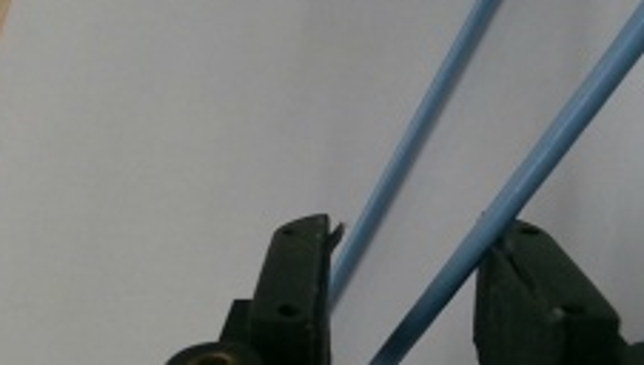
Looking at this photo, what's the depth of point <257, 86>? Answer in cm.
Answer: Around 22.6 cm.
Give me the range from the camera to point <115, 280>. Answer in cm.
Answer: 24.7 cm, roughly.
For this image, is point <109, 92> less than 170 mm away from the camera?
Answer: no
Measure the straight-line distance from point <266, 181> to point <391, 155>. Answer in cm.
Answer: ~5.0 cm
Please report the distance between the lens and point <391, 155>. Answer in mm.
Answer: Maybe 176 mm.
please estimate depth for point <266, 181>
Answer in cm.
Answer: Estimated at 20.7 cm.
